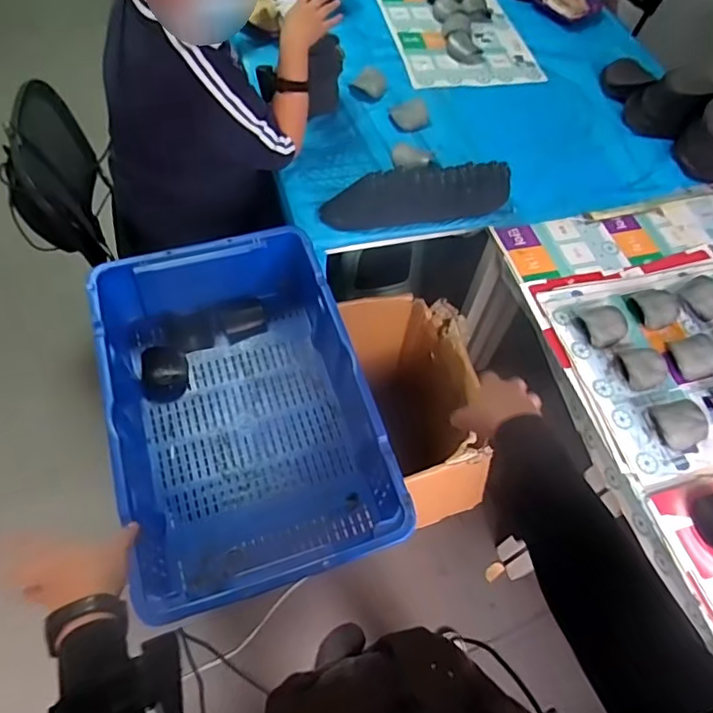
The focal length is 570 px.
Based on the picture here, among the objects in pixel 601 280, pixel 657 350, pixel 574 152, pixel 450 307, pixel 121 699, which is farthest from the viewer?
pixel 574 152

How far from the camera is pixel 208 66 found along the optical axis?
3.646 ft

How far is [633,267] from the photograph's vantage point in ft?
4.069

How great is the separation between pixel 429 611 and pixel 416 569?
0.119 metres

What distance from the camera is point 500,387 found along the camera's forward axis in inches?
26.29

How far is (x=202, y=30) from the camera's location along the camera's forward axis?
108.9 cm

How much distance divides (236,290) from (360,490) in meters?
0.497

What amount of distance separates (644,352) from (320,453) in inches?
25.49

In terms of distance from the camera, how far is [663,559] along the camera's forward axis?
3.035 ft

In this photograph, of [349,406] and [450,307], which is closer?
[349,406]

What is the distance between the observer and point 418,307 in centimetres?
136.7

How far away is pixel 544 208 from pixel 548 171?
0.152 metres

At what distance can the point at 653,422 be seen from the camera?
99.9 centimetres

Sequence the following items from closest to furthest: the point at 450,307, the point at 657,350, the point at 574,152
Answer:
the point at 657,350 → the point at 450,307 → the point at 574,152

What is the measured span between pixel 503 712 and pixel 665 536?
0.555 m

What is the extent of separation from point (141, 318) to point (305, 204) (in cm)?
43.3

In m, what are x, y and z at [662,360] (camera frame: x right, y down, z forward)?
(0.569, 0.008, 1.054)

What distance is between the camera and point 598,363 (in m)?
1.069

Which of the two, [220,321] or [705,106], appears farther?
[705,106]

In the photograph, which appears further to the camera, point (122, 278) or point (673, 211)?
point (673, 211)

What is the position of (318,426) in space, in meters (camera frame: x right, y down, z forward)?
(-0.076, 0.141, 1.134)

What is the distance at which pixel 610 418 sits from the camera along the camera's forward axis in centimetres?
100.4

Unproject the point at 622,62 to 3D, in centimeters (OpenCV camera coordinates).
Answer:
(82.9, -91.6, 176.4)
